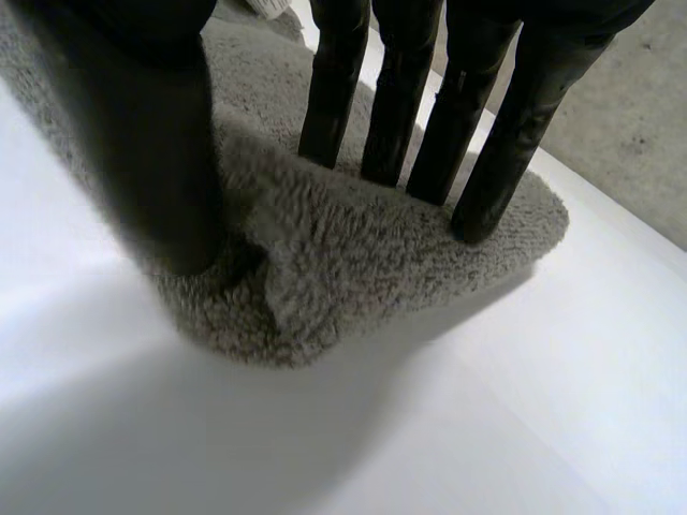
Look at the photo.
What depth does the camera see the surface at (581,190) at (cm)? Tell me briefly.
Maybe 54.7 cm.

How far are the surface at (685,318) and the surface at (579,151) from each other (cm)? Tell me briefly.
~32.3 cm

Is the surface at (579,151) less than 45 cm away from where the picture was taken?
No

What's the camera's distance to the surface at (642,17) (cm)? Tell me briefly.
It's roughly 52.5 cm from the lens.

Is the surface at (574,100) out past 100 cm from the camera?
No

